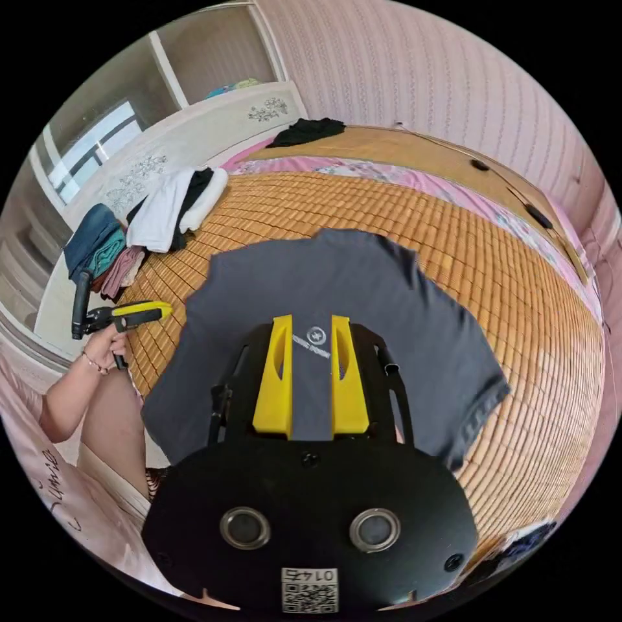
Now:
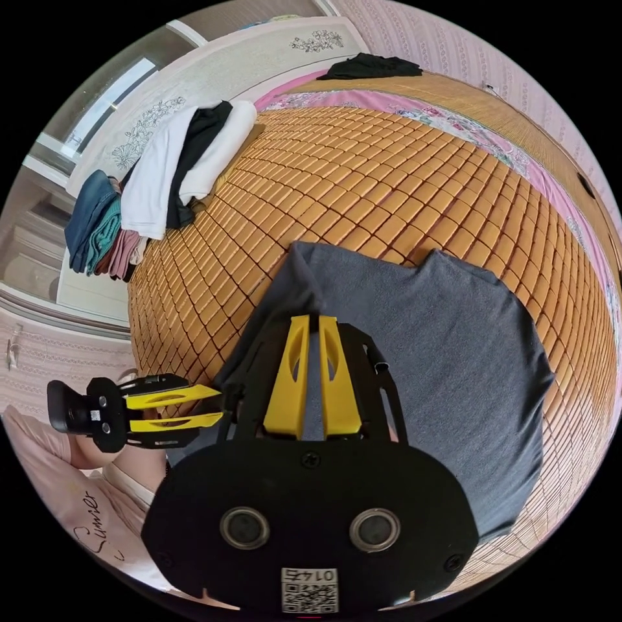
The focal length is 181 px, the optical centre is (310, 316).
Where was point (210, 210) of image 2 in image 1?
[199, 239]
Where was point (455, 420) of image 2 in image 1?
[355, 291]
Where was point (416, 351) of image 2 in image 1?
[320, 267]
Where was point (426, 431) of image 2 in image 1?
[339, 300]
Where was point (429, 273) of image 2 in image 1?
[320, 237]
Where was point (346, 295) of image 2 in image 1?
[283, 256]
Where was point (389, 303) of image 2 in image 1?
[303, 253]
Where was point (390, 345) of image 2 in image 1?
[306, 268]
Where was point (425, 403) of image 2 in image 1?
[332, 287]
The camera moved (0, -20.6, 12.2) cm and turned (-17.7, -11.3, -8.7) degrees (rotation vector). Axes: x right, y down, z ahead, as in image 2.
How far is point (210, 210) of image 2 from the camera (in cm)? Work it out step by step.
In image 1: (199, 239)
Lens distortion: too large to triangulate
Depth: about 30.2 cm
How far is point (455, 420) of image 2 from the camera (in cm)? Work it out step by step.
In image 1: (355, 291)
Lens distortion: too large to triangulate
Depth: about 12.2 cm
